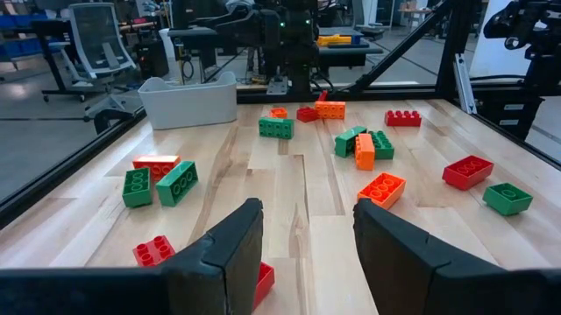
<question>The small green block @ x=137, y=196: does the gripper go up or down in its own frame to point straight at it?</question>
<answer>Down</answer>
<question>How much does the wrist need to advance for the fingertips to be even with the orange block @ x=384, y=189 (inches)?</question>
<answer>8.3 in</answer>
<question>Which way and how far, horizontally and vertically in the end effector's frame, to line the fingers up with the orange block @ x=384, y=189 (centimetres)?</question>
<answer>Right by 11.1 cm / down by 9.3 cm</answer>
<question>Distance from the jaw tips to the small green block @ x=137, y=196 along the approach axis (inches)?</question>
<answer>8.6 in</answer>
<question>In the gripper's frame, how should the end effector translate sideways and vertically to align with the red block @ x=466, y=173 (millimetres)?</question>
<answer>Right by 225 mm / down by 84 mm</answer>
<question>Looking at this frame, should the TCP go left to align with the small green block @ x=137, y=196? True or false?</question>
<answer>True</answer>
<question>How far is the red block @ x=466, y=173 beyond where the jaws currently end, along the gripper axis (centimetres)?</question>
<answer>23.8 cm</answer>
